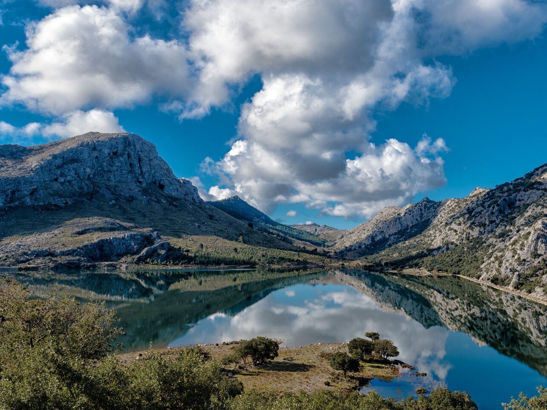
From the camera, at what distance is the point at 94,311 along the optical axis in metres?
35.8

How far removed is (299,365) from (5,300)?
43568 mm

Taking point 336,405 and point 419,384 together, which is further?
point 419,384

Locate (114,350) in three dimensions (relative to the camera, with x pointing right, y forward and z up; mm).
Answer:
(-17067, 34720, -15798)

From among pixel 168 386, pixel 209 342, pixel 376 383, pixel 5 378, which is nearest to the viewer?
pixel 5 378

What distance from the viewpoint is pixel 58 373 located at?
1886cm

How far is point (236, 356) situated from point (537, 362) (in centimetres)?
6054

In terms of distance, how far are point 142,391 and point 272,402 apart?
14852 millimetres

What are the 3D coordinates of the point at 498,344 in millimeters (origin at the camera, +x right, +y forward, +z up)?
(53773, 73529, -33277)

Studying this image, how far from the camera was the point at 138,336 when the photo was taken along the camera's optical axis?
238 ft

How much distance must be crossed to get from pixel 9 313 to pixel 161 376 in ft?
73.3

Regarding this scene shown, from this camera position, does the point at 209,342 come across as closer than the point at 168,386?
No

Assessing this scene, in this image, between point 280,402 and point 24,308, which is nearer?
point 280,402

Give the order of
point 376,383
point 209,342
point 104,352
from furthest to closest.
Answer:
point 209,342, point 376,383, point 104,352

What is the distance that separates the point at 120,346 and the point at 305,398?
70.4 feet

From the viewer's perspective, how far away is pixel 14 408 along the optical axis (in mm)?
15047

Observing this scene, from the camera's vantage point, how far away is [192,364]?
74.9ft

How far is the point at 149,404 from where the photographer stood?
63.3 feet

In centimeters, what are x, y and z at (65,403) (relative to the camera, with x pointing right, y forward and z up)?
(-1012, 1575, -972)

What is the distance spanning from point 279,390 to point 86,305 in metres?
27.4

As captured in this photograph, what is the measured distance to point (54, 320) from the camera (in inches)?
1320

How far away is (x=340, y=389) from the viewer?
149ft

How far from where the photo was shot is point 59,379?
17.9 metres
